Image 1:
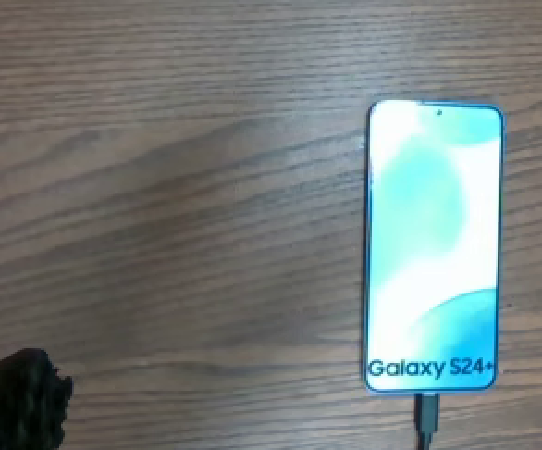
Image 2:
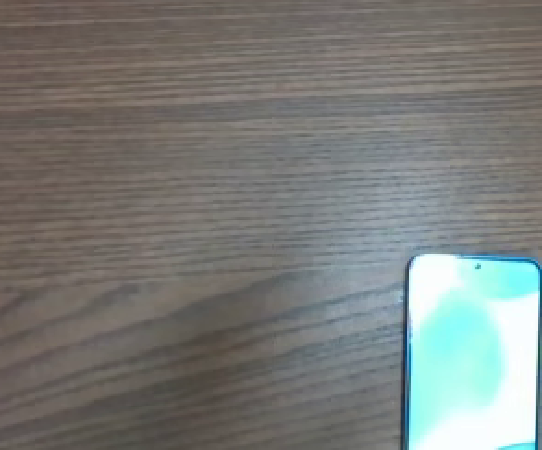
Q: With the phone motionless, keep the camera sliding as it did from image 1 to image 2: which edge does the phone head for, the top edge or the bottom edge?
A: The bottom edge.
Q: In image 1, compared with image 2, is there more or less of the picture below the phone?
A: More.
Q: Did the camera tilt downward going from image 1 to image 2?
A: No.
